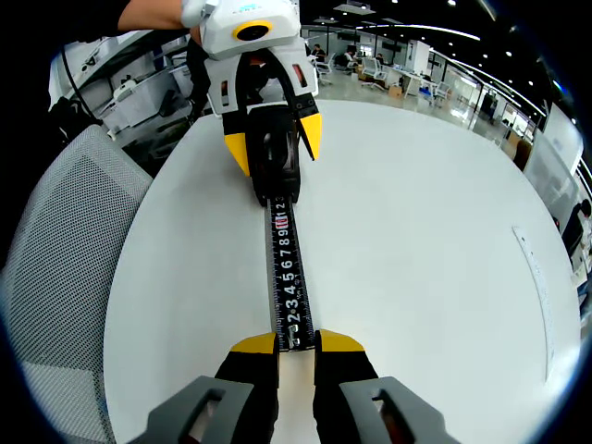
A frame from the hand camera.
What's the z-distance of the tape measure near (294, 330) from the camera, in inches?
~4.3in.
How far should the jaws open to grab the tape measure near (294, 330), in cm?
~2.4cm.
